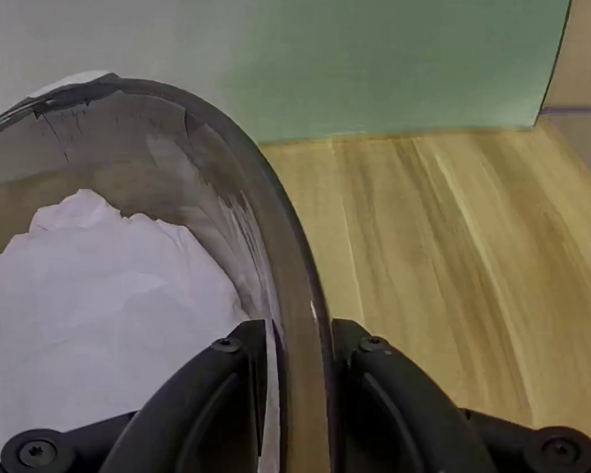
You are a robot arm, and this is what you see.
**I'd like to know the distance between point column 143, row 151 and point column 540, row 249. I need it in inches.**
16.2 inches

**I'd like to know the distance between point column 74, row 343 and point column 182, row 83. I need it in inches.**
12.7 inches

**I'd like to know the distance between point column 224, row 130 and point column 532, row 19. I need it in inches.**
17.1 inches

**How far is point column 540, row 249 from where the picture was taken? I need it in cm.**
30.7 centimeters

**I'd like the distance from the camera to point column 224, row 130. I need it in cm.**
14.4 centimeters

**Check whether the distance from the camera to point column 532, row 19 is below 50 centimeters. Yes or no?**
yes

